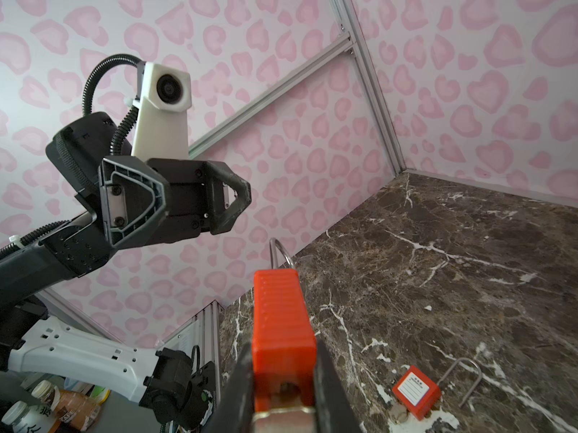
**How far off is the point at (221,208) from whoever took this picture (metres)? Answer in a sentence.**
From the viewpoint of this photo, the point at (221,208) is 0.227 metres away.

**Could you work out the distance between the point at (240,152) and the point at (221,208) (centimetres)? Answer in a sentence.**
The real-world distance between the point at (240,152) and the point at (221,208) is approximately 48.3 centimetres.

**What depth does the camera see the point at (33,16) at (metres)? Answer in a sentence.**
Relative to the camera, the point at (33,16) sits at a depth of 0.479 metres.

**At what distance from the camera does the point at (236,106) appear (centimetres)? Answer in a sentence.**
The depth of the point at (236,106) is 64.1 centimetres.

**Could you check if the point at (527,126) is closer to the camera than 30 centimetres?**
Nope

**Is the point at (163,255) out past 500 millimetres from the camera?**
Yep

